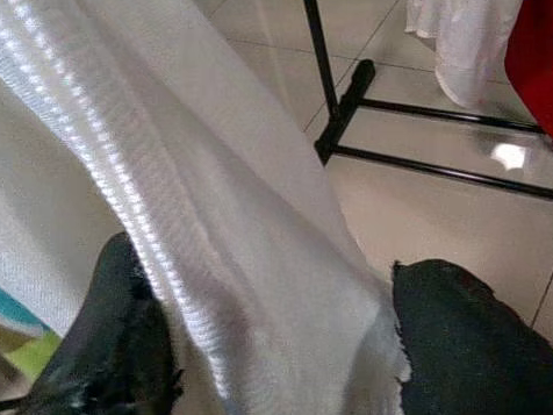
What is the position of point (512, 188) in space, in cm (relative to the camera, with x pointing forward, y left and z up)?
(86.3, -42.8, 3.3)

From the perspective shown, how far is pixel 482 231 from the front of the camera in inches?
32.66

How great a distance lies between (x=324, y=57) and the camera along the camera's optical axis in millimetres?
893

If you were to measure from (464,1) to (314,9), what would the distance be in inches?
11.08

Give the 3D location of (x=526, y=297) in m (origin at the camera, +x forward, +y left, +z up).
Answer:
(0.753, -0.399, -0.143)

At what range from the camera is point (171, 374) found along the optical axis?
0.073 m

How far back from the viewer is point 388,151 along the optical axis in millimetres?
974

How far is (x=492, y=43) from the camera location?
0.679 meters

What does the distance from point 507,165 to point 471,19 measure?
13.75 inches

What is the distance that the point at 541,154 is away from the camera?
89.2 centimetres

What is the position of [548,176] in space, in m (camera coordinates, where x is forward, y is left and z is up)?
(0.865, -0.492, 0.056)

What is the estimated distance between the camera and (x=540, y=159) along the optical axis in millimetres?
886

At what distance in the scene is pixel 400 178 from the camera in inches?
36.47

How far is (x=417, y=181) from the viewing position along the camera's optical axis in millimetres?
913

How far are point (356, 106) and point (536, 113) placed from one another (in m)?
0.376

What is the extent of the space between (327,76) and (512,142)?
380mm
